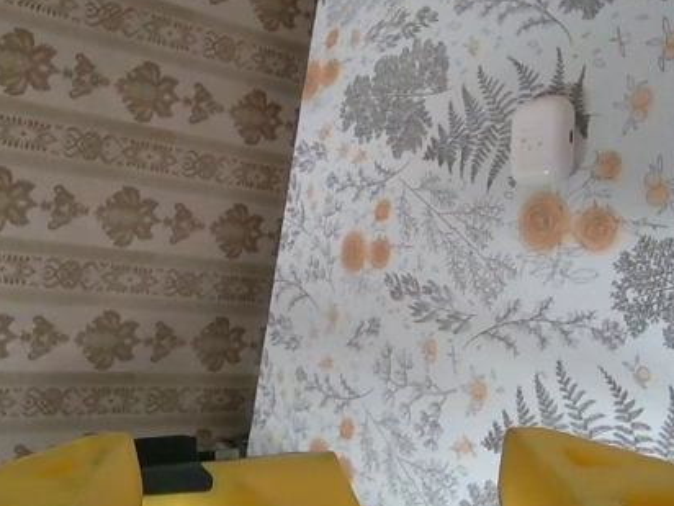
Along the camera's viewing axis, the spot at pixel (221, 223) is 77.3 centimeters out.
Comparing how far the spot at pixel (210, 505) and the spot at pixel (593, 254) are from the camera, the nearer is the spot at pixel (210, 505).
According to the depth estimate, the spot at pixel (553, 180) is 42.3 centimeters from the camera.
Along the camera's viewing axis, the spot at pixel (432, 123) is 54.0 centimeters out.
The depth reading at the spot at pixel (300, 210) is 70.5 centimeters.
